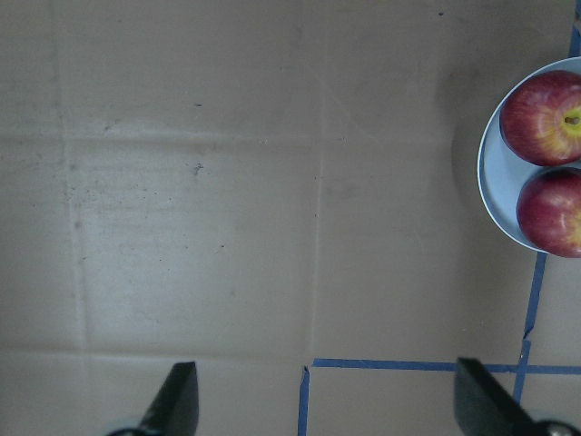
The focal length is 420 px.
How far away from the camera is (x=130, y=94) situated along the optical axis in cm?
40.3

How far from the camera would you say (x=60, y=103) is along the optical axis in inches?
15.92

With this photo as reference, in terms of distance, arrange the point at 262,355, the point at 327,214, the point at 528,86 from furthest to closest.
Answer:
1. the point at 262,355
2. the point at 327,214
3. the point at 528,86

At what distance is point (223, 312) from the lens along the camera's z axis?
44.8 cm

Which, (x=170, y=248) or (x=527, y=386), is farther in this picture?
(x=527, y=386)

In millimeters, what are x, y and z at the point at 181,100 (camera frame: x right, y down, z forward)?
(-106, -112, 404)

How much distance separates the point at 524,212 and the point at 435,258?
0.306 ft

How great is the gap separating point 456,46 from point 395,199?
0.152 m

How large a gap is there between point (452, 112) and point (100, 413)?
495 mm

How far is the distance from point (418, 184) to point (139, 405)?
0.386 metres

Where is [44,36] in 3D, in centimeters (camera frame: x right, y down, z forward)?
(-23.1, -16.9, 39.2)

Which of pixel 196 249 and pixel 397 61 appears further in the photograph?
pixel 196 249

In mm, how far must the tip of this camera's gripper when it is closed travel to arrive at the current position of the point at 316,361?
314

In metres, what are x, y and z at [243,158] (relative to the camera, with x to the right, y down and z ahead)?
(-0.048, -0.058, 0.414)

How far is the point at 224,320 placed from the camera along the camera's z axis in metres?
0.449

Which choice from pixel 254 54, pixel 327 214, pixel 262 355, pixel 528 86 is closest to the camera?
pixel 528 86

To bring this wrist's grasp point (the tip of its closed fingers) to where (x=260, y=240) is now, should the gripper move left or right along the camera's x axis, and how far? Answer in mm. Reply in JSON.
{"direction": "left", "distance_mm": 44}

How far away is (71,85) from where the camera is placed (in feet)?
1.316

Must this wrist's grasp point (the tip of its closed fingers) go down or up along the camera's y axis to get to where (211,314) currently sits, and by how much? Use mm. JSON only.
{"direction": "down", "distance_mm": 45}

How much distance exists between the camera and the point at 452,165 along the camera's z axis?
414 mm

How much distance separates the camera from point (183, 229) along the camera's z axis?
16.90 inches

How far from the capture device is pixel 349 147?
0.411 meters

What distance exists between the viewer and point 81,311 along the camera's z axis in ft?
1.471

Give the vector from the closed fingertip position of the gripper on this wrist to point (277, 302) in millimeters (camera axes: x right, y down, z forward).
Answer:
(-28, 31, 285)

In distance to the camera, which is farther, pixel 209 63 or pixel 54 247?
pixel 54 247

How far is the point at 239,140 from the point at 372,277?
0.194 meters
